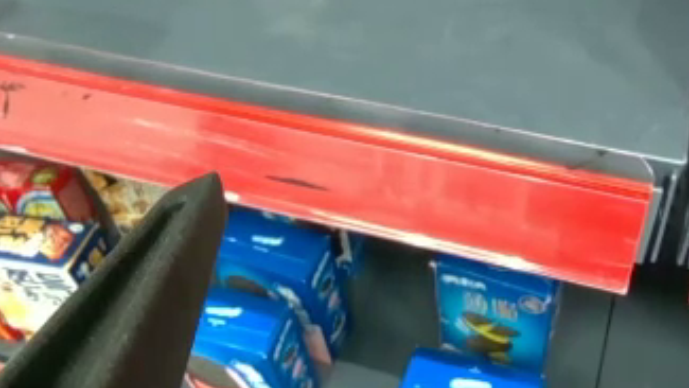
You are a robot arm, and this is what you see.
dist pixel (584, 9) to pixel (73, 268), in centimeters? 46.7 cm.
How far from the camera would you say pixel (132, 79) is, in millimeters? 296 mm.
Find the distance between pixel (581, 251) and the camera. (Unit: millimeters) 236 mm.
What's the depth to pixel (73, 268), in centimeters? 59.5 cm.
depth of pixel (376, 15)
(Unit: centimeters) 29.5 cm.
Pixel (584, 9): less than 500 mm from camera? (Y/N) Y.
